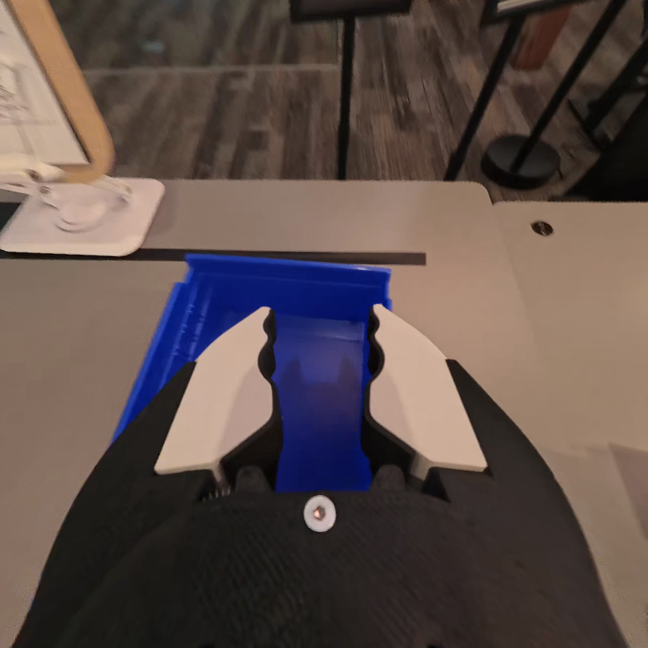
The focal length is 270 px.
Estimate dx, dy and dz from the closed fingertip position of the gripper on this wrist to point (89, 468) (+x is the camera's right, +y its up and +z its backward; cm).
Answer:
(-24.9, -16.1, -14.5)

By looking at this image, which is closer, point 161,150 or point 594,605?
point 594,605

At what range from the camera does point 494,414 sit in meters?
0.07

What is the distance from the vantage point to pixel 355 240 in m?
0.42

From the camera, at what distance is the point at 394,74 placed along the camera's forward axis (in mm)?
2025

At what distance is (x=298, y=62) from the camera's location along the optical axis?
2145 mm

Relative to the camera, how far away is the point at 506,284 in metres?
0.38

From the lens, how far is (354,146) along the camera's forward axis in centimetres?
165.8

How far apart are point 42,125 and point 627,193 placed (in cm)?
103.8

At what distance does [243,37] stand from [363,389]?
3.36m

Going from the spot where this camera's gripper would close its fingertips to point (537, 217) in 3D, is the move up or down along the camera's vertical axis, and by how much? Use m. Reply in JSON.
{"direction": "up", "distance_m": 0.182}

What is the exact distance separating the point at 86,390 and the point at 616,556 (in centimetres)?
60.1

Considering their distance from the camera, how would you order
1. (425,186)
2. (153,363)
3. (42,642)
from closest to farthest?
(42,642), (153,363), (425,186)

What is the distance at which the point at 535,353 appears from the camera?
0.34 m

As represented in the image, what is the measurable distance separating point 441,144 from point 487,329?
1774 millimetres

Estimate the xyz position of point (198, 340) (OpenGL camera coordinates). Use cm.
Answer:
(-13.8, -1.8, -30.0)

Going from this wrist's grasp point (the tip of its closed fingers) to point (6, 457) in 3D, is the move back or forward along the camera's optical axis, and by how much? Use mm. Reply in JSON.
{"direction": "forward", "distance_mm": 150}

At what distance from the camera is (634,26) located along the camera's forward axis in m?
2.30

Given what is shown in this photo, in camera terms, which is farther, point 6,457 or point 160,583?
point 6,457

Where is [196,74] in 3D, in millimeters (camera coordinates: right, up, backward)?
(-978, 1921, -2093)

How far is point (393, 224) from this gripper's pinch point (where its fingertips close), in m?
0.34

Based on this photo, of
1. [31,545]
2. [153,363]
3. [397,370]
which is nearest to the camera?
[397,370]

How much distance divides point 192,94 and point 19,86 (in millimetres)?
2350

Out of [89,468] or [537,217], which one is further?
[537,217]

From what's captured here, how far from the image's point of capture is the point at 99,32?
2.47 metres

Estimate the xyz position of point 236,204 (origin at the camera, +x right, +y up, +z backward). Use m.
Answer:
(-0.147, 0.201, -0.457)

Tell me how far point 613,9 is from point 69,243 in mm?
1840
